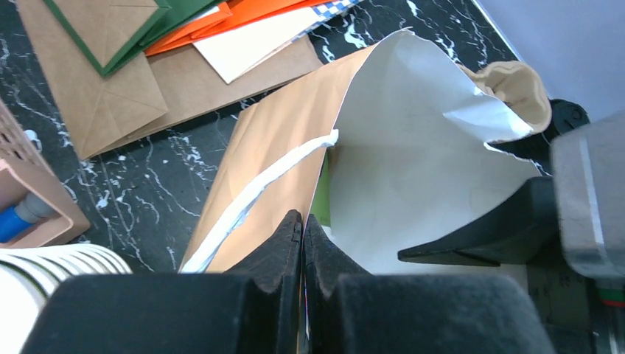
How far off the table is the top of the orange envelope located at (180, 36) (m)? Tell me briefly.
It reaches 0.069 m.

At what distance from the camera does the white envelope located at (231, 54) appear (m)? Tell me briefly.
Looks like 0.382 m.

